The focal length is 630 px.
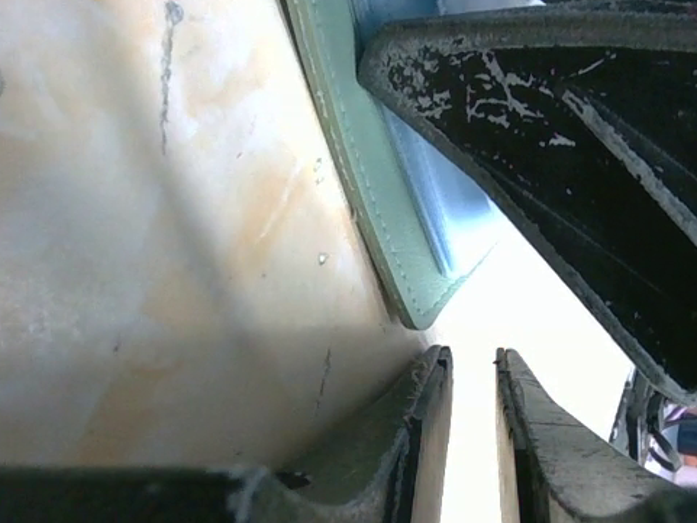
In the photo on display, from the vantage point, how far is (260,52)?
0.094 metres

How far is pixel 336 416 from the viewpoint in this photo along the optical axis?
11.9 centimetres

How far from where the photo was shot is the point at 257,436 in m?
0.101

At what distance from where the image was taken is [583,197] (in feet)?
0.321

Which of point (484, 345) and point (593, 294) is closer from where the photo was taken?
point (593, 294)

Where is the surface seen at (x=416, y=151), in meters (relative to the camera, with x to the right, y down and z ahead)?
(0.014, -0.022, 0.125)

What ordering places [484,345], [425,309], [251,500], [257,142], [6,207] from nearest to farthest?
1. [251,500]
2. [6,207]
3. [257,142]
4. [425,309]
5. [484,345]

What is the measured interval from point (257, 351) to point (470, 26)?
58mm

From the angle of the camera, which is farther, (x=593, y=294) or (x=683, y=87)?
(x=593, y=294)

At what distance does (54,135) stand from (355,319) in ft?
0.209

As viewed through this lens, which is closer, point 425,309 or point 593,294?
point 593,294

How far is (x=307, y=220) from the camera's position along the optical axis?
106mm

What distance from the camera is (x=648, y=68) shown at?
7.9 cm

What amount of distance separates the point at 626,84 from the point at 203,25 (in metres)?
0.057

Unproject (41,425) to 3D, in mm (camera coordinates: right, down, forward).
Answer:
(-32, 18, 73)

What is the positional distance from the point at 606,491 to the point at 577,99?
2.16 inches

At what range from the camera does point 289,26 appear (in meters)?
0.097

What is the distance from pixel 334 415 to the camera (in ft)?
0.387

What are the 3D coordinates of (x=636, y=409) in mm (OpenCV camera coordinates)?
(186, 96, 377)

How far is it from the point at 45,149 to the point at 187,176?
1.8cm

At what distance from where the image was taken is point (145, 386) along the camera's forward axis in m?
0.083

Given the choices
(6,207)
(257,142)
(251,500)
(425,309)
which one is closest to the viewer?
(251,500)

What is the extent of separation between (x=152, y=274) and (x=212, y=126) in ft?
0.069
